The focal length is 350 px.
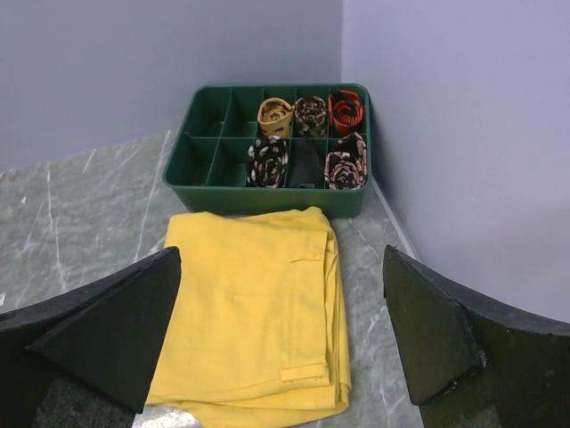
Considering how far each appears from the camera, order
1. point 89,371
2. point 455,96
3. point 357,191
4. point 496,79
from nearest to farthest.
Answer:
1. point 89,371
2. point 496,79
3. point 455,96
4. point 357,191

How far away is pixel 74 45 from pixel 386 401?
0.667 metres

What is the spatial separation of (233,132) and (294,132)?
0.117m

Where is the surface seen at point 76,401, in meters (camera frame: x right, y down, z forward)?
(-0.049, 0.043, 0.079)

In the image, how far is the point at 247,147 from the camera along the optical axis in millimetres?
580

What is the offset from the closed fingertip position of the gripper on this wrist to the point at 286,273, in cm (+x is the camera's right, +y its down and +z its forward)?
(-0.2, 6.3, 32.2)

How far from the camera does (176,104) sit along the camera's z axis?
661 mm

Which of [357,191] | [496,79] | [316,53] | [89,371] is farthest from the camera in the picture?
[316,53]

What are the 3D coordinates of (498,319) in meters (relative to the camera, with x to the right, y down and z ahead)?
(0.043, 0.022, 0.071)

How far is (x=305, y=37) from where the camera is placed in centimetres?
61.9

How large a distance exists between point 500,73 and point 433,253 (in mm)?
274

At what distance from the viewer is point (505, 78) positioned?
285 millimetres

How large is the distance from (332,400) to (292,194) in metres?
0.261

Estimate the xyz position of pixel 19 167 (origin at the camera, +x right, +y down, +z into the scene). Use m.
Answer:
(-0.533, -0.089, 0.676)

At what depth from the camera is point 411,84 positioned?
17.31 inches

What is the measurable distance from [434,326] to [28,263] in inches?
25.69

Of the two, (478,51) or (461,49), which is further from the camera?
(461,49)

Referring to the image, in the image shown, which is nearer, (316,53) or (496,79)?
(496,79)

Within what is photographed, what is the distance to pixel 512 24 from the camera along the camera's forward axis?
0.266 metres

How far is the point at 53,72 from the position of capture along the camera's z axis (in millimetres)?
557

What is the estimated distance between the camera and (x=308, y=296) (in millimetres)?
452

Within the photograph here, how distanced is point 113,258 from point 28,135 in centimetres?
30.5

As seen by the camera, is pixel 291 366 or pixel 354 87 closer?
pixel 291 366

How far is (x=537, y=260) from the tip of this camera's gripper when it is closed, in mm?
271

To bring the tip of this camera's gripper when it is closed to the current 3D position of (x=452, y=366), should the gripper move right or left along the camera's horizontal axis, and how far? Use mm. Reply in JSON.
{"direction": "right", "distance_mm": 43}

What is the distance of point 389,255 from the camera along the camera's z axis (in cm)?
13.8

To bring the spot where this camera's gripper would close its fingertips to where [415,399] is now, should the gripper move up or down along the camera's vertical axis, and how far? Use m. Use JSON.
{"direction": "down", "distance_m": 0.039}
